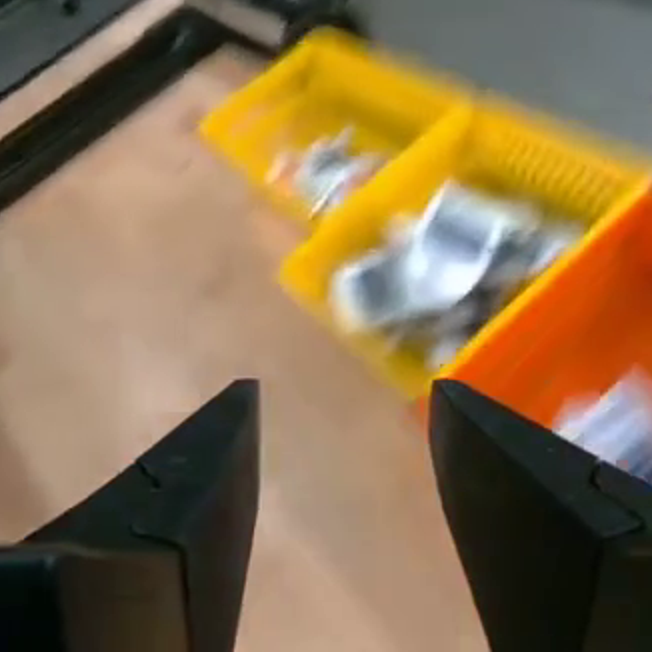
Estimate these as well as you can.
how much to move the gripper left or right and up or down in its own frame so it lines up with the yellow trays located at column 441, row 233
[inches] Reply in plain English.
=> The in-plane displacement from the gripper axis to the yellow trays located at column 441, row 233 amounts to 2.5 in to the right and 1.2 in down.
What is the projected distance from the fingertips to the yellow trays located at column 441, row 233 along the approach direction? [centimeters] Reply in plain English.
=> For the fingertips to be even with the yellow trays located at column 441, row 233, the arm must advance 21.9 cm.
